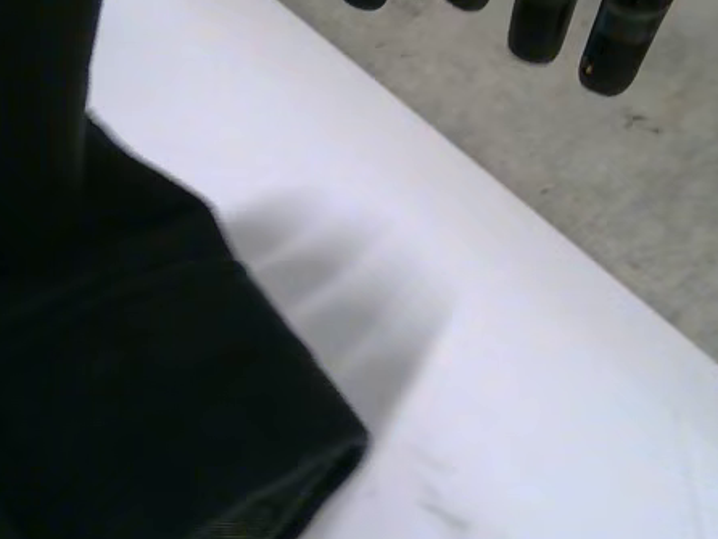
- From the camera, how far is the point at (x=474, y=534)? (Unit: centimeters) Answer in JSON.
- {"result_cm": 19.4}
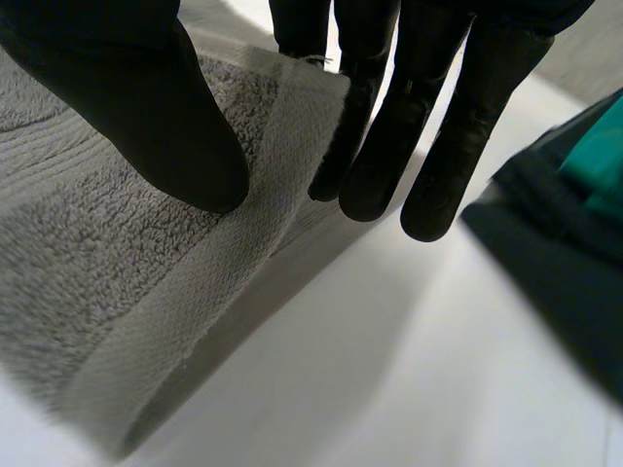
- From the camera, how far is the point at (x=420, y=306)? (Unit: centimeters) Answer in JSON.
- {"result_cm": 20.5}
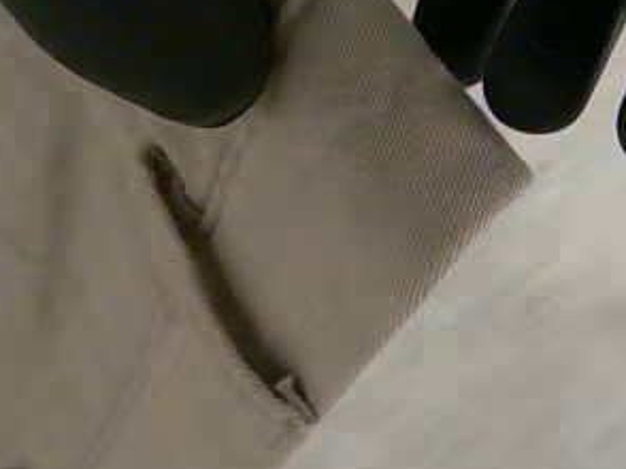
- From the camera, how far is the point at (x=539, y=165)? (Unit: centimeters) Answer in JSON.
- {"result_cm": 55.9}
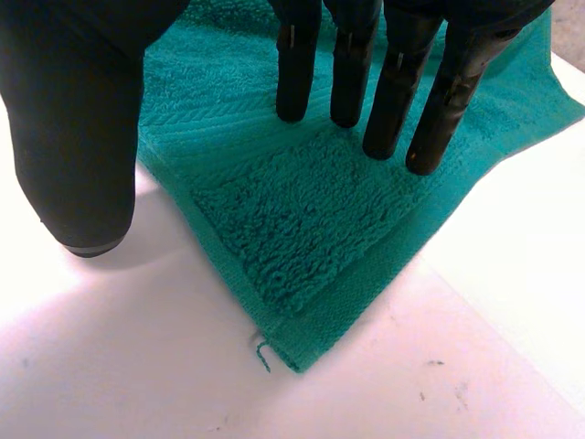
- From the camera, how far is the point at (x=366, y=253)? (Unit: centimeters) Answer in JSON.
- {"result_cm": 13.2}
